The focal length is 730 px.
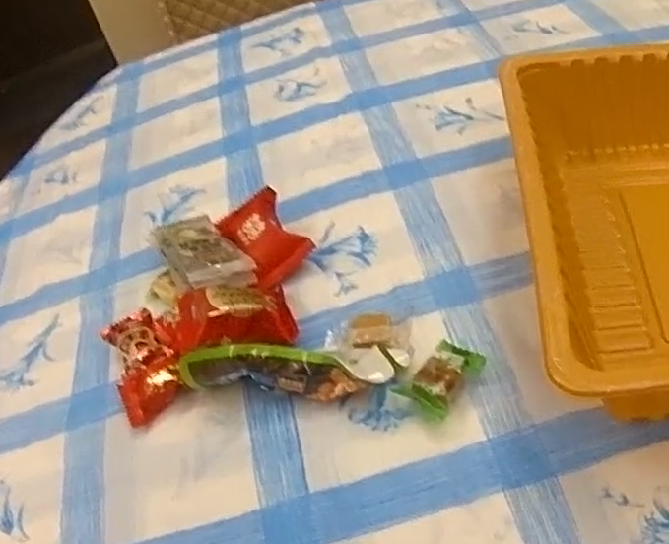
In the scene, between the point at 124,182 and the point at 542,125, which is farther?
the point at 124,182

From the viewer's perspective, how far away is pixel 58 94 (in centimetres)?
284.1

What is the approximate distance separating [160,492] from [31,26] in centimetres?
316.3

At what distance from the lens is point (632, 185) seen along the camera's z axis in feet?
1.44

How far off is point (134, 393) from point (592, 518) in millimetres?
257

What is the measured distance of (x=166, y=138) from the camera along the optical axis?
0.64 meters

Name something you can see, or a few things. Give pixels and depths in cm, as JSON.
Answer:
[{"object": "orange plastic tray", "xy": [551, 231], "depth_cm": 33.4}, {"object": "blue-checked cloth", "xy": [368, 507], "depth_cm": 32.6}]

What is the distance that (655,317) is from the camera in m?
0.36

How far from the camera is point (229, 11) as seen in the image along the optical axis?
1345mm

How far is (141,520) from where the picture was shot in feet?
1.16

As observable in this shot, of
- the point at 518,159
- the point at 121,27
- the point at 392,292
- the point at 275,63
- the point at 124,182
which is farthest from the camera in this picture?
the point at 121,27

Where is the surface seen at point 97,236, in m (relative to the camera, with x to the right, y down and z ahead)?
(-0.185, -0.032, 0.558)

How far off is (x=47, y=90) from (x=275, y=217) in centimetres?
280.7

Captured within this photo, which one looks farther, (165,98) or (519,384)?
(165,98)

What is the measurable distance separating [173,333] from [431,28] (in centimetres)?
40.6

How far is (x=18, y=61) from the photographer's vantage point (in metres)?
3.11

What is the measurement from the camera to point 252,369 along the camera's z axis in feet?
1.23

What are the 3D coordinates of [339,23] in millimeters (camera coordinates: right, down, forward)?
(3, -257, 731)
